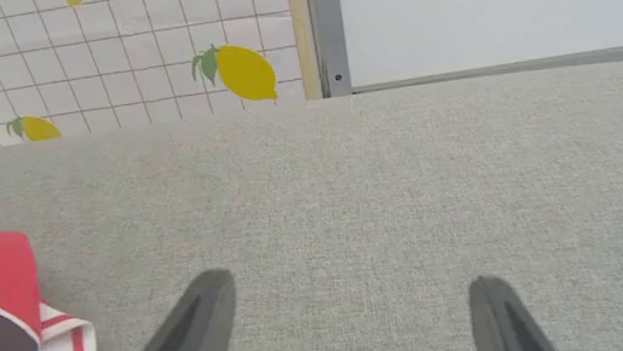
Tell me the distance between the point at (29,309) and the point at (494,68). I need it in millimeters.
1013 millimeters
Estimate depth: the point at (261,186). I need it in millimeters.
303 millimeters
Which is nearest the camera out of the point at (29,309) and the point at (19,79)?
The point at (29,309)
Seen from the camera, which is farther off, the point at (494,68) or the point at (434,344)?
The point at (494,68)
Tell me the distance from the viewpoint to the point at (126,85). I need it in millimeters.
902 millimeters
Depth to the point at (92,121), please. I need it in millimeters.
928 millimeters
